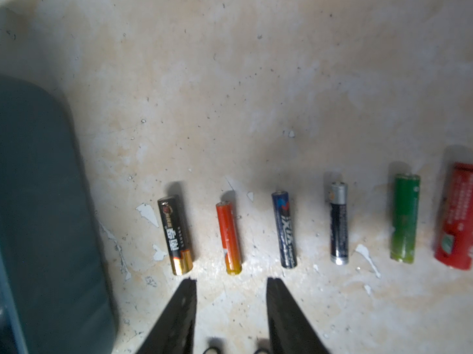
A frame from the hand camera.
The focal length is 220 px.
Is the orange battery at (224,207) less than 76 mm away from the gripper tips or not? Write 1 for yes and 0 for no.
1
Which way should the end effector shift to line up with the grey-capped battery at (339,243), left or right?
Confirmed: right.
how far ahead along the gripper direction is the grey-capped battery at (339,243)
The grey-capped battery at (339,243): 29 mm.
